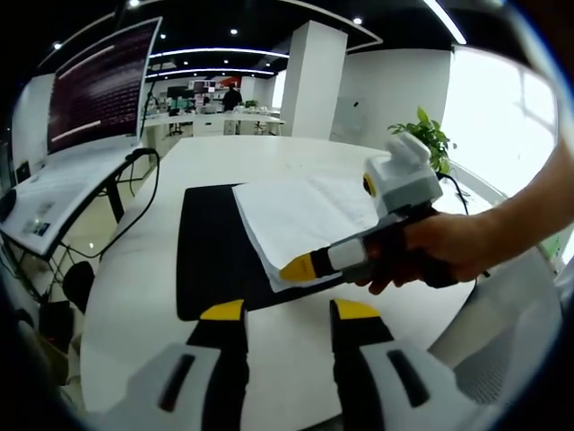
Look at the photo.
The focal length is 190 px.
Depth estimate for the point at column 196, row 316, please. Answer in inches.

Somewhere near 6.5 in.

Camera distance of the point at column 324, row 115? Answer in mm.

That's 2793 mm.

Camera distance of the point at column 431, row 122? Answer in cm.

About 74.2 cm.

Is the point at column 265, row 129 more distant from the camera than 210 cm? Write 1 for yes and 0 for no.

1

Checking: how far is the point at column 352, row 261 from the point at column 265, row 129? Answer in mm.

I'd say 4957 mm.

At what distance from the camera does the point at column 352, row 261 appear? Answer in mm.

The camera is 154 mm from the point at column 352, row 261.

